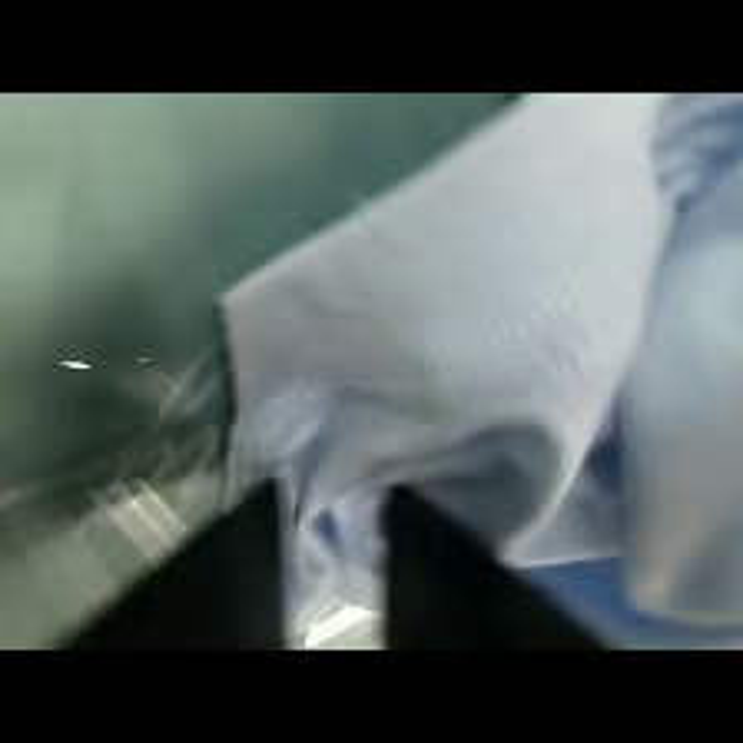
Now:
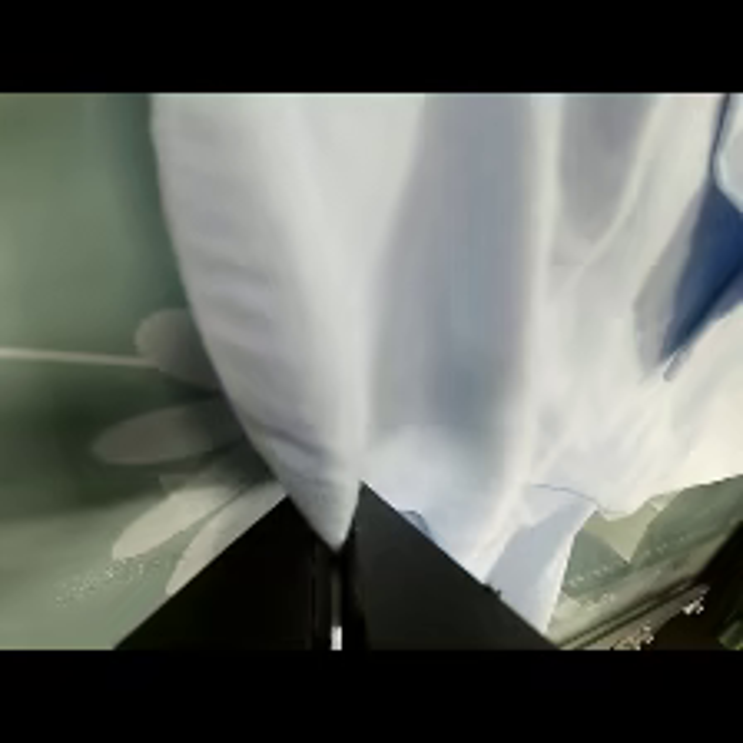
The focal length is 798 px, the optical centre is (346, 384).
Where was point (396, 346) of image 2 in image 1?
out of view
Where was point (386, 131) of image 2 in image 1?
out of view
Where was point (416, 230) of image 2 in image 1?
out of view
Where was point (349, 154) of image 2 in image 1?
out of view
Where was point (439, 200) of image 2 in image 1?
out of view
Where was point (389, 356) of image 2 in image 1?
out of view
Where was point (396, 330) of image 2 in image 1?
out of view
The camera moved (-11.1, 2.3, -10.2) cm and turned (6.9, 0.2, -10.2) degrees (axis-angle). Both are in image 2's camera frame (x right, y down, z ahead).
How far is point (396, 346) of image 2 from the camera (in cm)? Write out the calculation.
Match in image 1: out of view, so can't triangulate
Estimated depth ≈ 16.6 cm
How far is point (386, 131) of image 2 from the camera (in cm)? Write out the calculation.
Match in image 1: out of view, so can't triangulate
Estimated depth ≈ 13.0 cm
